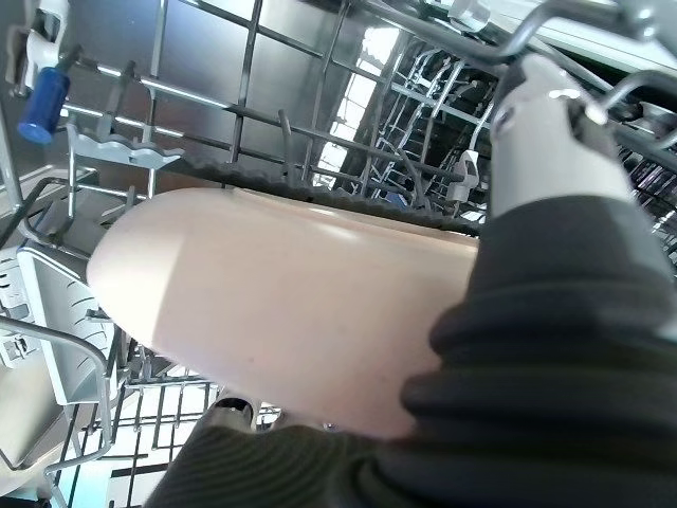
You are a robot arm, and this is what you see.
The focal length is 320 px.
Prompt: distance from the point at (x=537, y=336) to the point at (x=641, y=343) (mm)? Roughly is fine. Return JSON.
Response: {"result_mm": 14}

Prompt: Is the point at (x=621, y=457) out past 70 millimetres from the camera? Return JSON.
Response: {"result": false}

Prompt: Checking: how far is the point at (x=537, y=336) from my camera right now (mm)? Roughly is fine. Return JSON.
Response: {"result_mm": 52}

